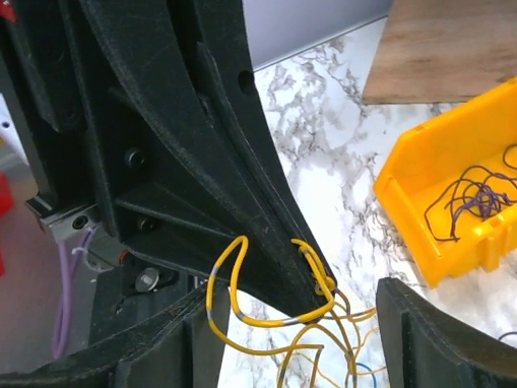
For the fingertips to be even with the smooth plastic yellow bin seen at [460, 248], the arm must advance 10 cm.
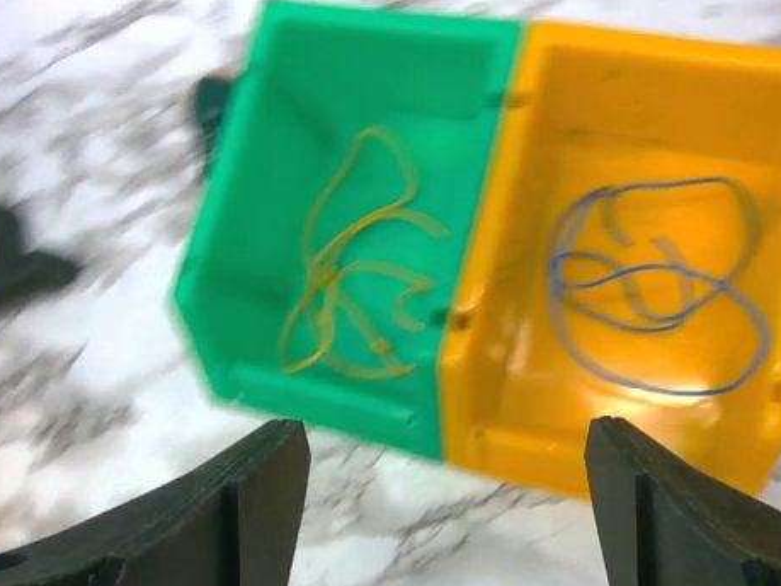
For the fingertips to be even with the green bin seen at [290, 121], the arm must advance 21 cm.
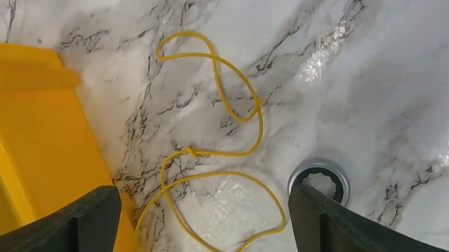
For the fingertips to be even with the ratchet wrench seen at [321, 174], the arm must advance 3 cm.
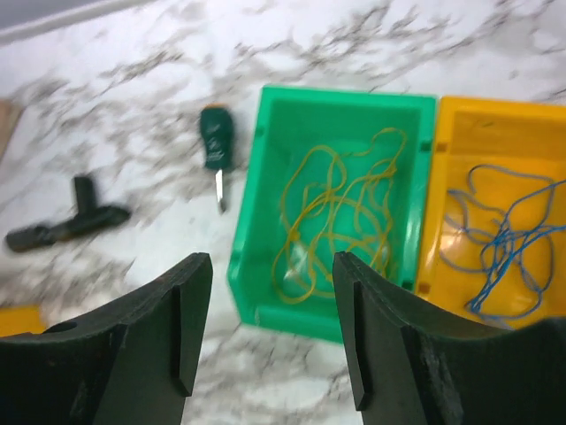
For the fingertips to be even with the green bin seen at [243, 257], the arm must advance 5 cm.
